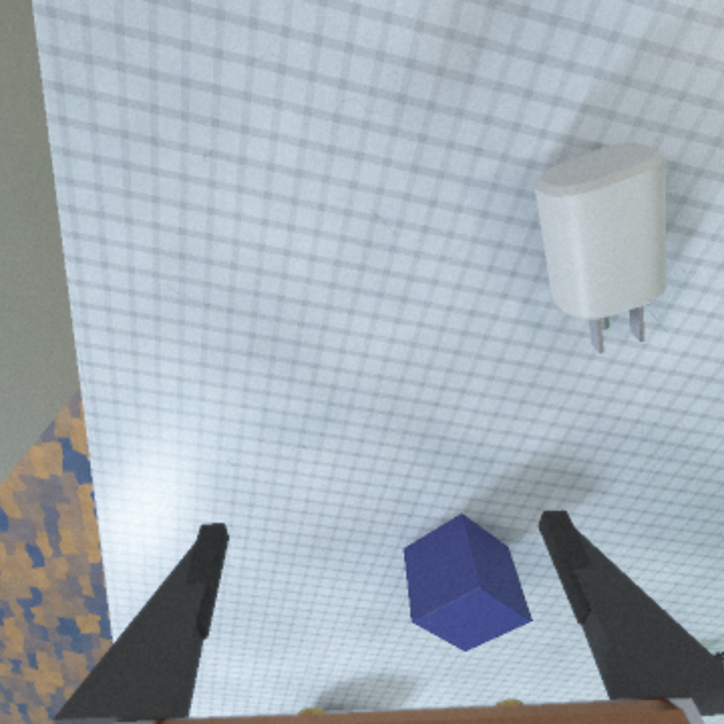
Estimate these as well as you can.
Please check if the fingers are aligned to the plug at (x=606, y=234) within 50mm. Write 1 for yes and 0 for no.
0
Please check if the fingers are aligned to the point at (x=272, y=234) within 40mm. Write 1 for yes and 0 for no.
0
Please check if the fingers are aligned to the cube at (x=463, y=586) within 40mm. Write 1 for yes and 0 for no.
0
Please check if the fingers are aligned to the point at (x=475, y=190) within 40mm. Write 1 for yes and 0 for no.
0
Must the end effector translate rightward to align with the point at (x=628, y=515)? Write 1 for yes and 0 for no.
1
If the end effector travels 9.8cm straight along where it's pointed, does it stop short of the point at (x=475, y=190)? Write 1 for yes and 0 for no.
0
